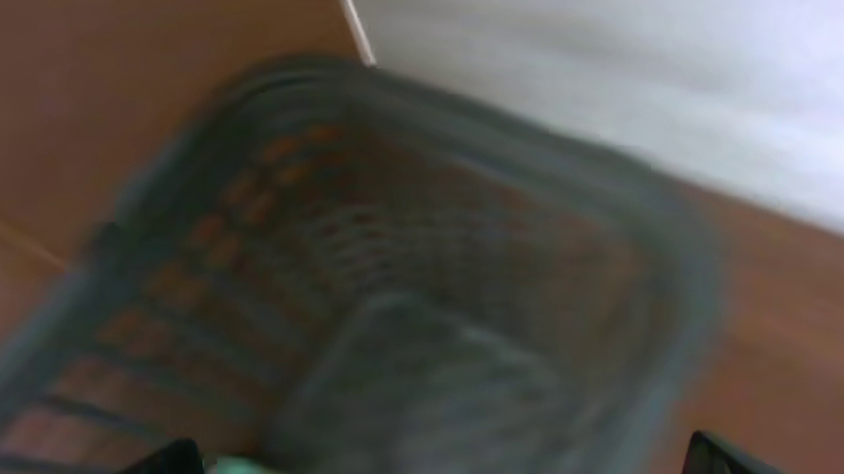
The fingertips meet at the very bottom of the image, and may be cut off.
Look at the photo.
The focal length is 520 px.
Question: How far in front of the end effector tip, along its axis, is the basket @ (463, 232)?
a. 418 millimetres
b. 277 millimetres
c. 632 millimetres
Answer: b

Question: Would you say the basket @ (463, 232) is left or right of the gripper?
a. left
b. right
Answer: b

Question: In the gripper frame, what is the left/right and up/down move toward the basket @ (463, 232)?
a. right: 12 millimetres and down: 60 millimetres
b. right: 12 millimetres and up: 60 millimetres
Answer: a

